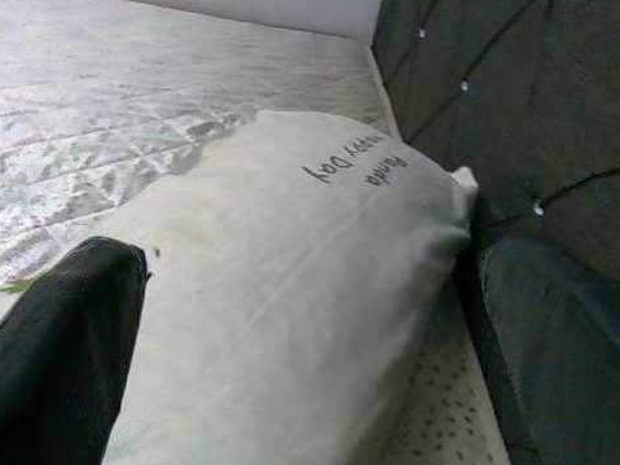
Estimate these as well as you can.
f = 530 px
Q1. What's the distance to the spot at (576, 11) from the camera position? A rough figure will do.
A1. 49 centimeters

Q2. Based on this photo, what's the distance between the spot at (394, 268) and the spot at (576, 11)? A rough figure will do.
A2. 29 centimeters

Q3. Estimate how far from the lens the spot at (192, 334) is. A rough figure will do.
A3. 34 centimeters

